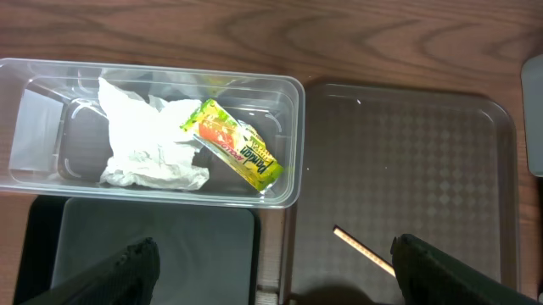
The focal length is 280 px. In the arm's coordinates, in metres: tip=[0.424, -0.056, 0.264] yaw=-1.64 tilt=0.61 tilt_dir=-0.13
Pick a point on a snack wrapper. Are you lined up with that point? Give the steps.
Snack wrapper: pixel (231, 138)
Spot straight below the gripper: (263, 210)
Error right in the image ≈ -0.043 m
Error up in the image ≈ 0.091 m
Image right, in the arm's axes = (cos(yaw), sin(yaw)) = (cos(-1.64), sin(-1.64)) = (-0.069, -0.998)
Image up, in the arm's axes = (-sin(yaw), cos(yaw)) = (0.998, -0.069)
Move = error right × image right + error up × image up = -0.043 × (-0.069, -0.998) + 0.091 × (0.998, -0.069) = (0.094, 0.037) m
New position = tip + move = (0.424, -0.056) + (0.094, 0.037) = (0.518, -0.019) m
Length of the move = √(0.094² + 0.037²) = 0.101 m
Lined up (within 0.02 m)? 0.101 ≥ 0.02, so no
